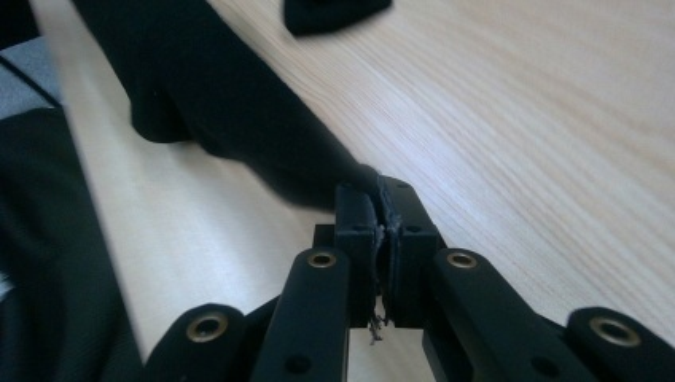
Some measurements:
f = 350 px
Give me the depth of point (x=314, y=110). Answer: That's 20.8 centimeters.
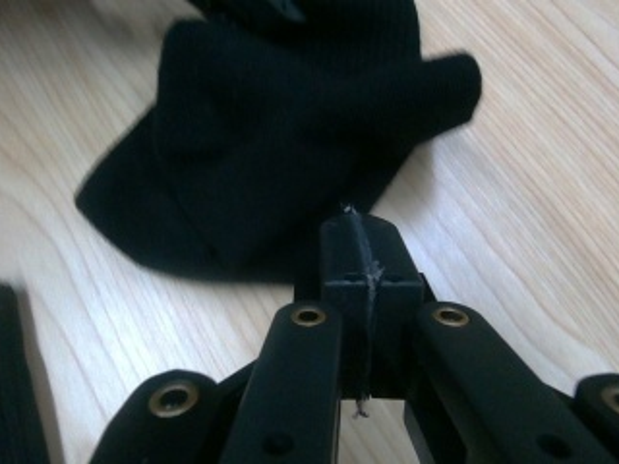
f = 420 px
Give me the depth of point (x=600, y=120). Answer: That's 14.6 centimeters.
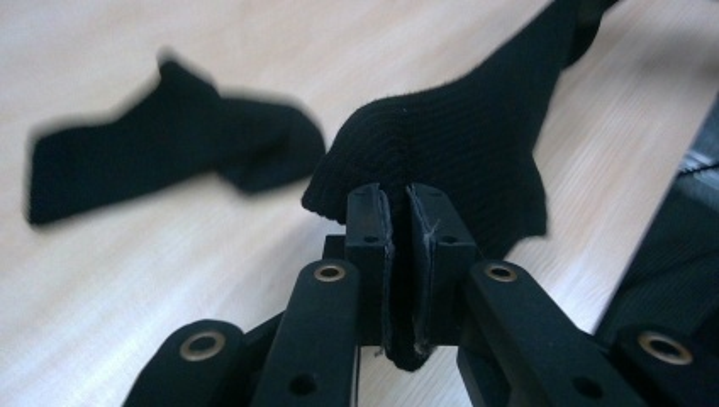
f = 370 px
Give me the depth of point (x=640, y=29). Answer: That's 31.5 centimeters.
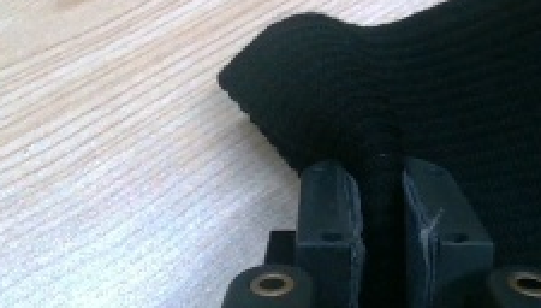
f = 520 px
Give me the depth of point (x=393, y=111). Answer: That's 10.4 centimeters.
